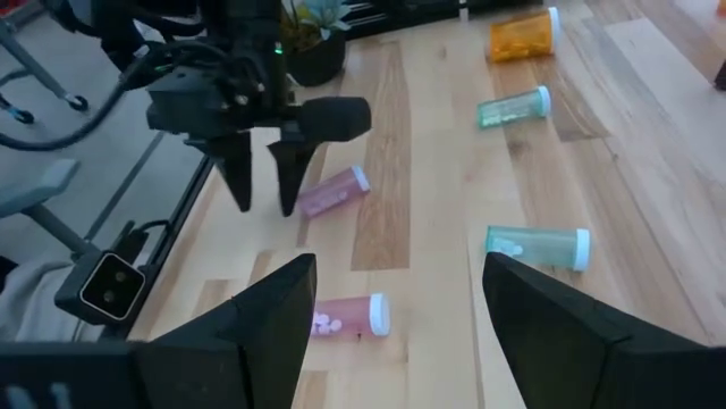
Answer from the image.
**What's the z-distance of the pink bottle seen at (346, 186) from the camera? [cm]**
~32.8 cm

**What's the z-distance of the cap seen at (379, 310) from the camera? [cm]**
~23.4 cm

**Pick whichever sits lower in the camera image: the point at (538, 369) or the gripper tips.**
The point at (538, 369)

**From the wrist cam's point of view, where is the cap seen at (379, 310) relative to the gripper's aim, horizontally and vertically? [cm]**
Left: 0.3 cm, then down: 8.8 cm

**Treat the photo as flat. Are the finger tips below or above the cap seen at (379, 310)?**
Above

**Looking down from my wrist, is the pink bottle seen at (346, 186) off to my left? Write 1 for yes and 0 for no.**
1

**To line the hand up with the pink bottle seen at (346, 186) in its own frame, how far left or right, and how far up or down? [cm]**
Left: 3.0 cm, then down: 4.3 cm

